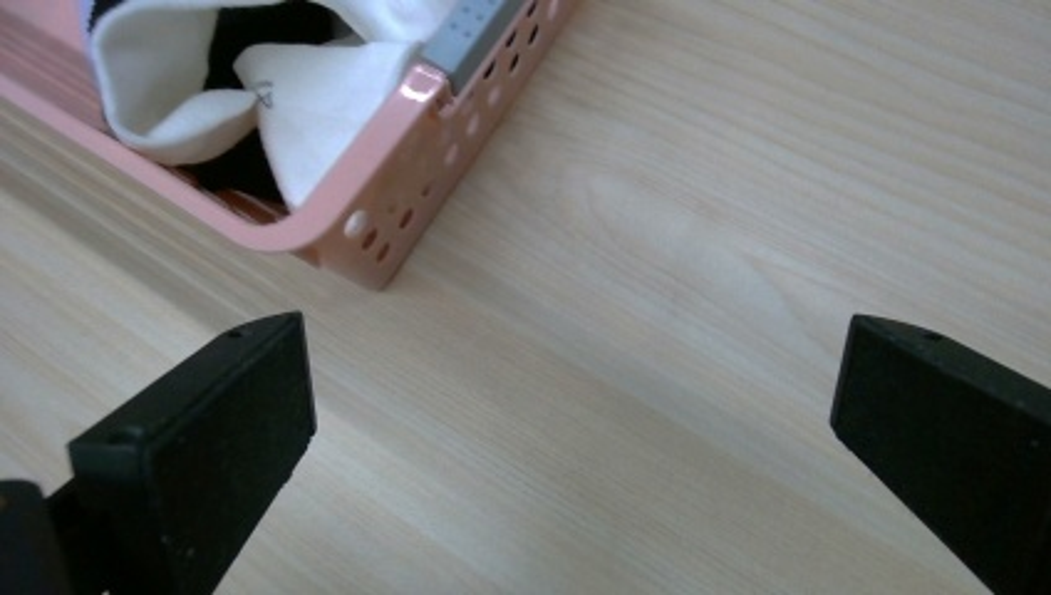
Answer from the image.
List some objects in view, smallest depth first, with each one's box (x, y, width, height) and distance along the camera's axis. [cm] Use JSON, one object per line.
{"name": "pink plastic basket", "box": [0, 0, 575, 288], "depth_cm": 16.9}
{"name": "white sock", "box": [235, 42, 179, 166], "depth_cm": 18.7}
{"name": "white sock", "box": [92, 0, 163, 166], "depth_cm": 19.8}

